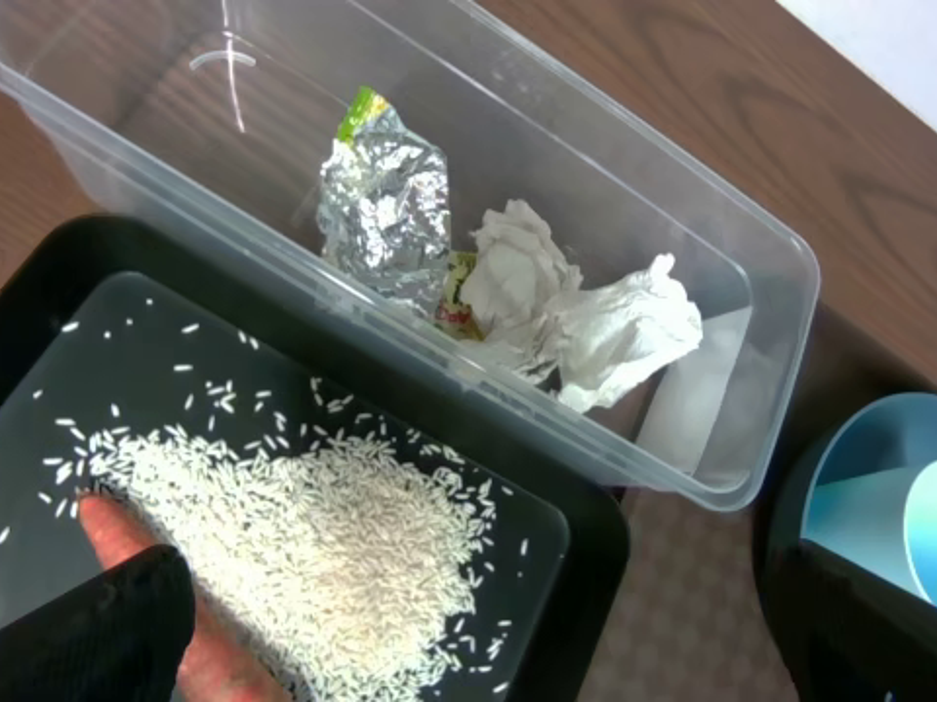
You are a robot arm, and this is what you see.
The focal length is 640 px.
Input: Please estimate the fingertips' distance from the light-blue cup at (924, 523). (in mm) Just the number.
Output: 319
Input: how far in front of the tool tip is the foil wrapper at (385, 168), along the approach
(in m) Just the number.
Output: 0.221
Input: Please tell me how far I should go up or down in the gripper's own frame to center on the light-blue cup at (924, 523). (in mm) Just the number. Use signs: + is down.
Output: 143
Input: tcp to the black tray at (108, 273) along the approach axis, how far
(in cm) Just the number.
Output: 18.5
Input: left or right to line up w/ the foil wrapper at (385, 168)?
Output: left
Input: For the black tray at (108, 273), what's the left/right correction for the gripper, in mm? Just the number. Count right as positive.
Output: -156
